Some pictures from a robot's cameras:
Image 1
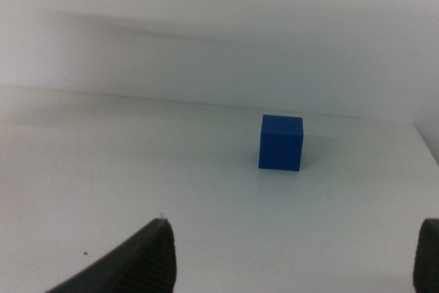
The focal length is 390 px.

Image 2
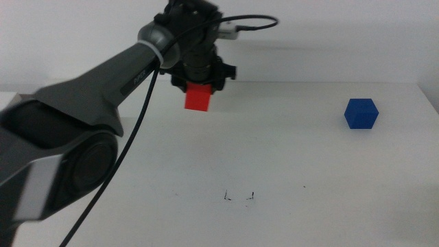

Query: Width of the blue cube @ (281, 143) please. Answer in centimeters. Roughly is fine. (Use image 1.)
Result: roughly 5cm
